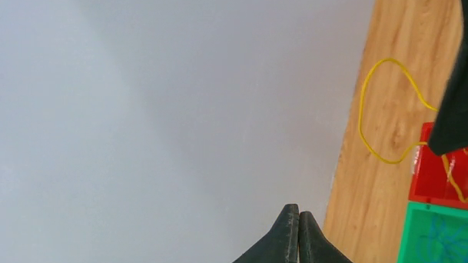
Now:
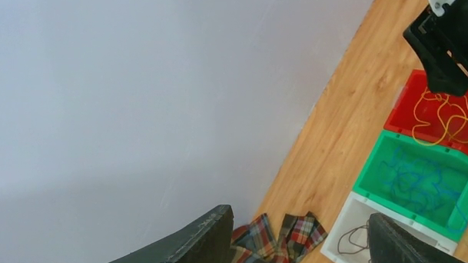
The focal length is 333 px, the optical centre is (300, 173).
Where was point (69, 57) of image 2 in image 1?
[66, 227]
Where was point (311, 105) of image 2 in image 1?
[330, 178]
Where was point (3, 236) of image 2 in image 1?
out of view
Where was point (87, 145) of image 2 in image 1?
out of view
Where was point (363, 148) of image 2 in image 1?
[396, 217]
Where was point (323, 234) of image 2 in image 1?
out of view
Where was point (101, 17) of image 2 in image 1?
[87, 178]
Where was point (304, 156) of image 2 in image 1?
[337, 236]
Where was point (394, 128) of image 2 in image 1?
[421, 198]
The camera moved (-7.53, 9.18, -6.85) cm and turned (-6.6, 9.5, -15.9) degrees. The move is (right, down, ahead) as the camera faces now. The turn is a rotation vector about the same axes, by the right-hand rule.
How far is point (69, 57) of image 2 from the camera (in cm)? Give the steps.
Match in image 1: (66, 227)
Lens distortion: small
Without the rotation = (66, 227) rotated by (6.6, -9.5, 15.9) degrees = (-29, 110)
Shift in x = -29 - 69 = -98 px
Pixels from centre = -29 - 300 = -329 px
Depth = (focal length * move right - pixels from centre * move ahead) / shift = (333 * (-7.53) - (-329) * (-6.85)) / (-98) = (-2507.49 - 2253.65) / (-98) = -4761.14 / (-98) = 48.6 cm
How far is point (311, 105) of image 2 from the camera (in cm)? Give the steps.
Match in image 1: (330, 178)
Lens distortion: small
Without the rotation = (330, 178) rotated by (6.6, -9.5, 15.9) degrees = (278, 140)
Shift in y = 140 - 105 = 35 px
Pixels from centre = 140 - 173 = -33 px
Depth = (focal length * move down - pixels from centre * move ahead) / shift = (333 * 9.18 - (-33) * (-6.85)) / 35 = (3056.94 - 226.05) / 35 = 2830.89 / 35 = 80.9 cm
